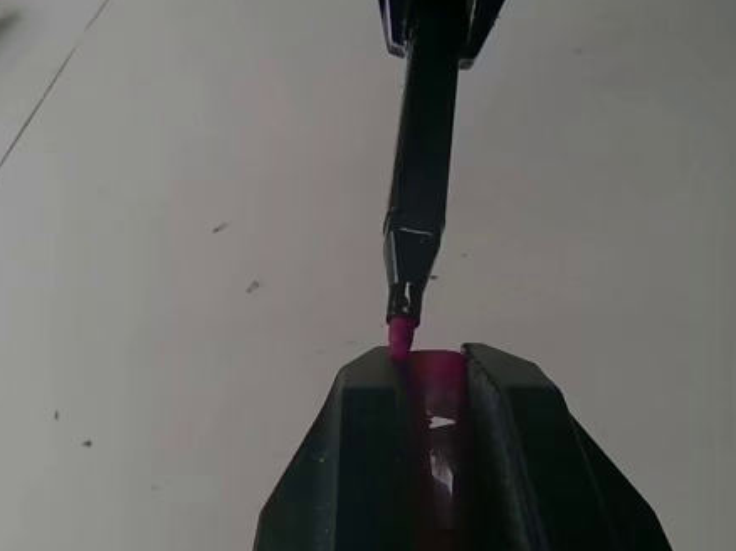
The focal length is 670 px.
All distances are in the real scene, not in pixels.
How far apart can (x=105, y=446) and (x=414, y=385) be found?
0.465ft

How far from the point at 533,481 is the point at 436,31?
0.267 feet

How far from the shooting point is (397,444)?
0.069m

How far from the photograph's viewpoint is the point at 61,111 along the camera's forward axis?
1.218ft

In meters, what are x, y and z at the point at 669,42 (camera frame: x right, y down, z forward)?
(0.126, -0.098, 0.282)

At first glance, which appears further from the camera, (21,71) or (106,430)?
(21,71)

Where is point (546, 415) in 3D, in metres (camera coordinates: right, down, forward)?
(0.020, 0.016, 0.073)

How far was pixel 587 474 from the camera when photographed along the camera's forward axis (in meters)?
0.066

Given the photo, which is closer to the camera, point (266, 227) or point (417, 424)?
point (417, 424)

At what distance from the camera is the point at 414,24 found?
0.118 metres

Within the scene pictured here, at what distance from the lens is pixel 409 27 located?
0.119 metres

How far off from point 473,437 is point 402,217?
36 mm

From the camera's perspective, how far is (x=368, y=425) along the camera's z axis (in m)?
0.072

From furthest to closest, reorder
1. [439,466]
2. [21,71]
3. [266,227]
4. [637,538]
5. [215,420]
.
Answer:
[21,71], [266,227], [215,420], [439,466], [637,538]

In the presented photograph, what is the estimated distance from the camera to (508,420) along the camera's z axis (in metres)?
0.072

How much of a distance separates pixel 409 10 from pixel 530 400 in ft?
0.248

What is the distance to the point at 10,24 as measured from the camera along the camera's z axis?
0.489 metres

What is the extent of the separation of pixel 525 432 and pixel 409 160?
5.0cm

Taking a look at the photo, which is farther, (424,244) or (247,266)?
(247,266)

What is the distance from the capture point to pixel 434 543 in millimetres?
77

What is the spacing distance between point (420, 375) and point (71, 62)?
40.2 centimetres

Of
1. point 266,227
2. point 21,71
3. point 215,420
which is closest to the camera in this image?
point 215,420

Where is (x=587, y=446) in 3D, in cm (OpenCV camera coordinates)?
(2.4, 1.8, 7.0)
